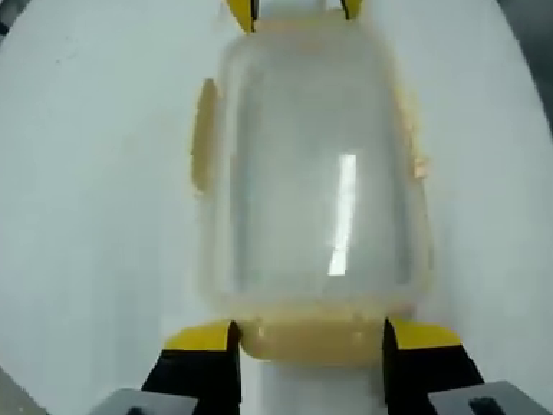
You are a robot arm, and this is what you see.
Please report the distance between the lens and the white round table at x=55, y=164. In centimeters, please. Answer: It's 26.7 centimeters away.
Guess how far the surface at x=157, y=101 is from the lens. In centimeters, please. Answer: Its depth is about 24.4 centimeters.
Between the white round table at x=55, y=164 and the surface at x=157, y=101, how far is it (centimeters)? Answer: Straight line: 14.8 centimeters.
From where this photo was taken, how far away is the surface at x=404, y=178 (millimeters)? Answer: Roughly 169 millimeters.
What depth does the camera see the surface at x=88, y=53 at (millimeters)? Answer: Roughly 310 millimeters.
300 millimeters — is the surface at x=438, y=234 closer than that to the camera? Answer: Yes.
